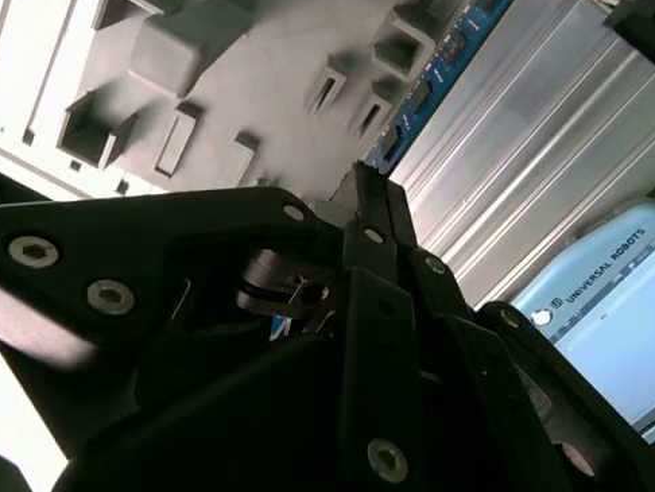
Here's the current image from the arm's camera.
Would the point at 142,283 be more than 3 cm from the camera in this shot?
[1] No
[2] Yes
[2]
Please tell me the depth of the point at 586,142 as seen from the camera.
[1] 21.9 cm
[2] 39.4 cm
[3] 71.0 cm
[2]
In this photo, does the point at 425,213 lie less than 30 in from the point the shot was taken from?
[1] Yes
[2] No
[1]
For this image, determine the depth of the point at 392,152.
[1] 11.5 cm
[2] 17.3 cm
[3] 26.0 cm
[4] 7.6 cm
[2]
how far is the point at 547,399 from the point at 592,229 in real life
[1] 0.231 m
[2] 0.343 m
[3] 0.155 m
[2]
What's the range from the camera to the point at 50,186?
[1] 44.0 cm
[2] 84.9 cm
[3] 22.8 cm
[1]
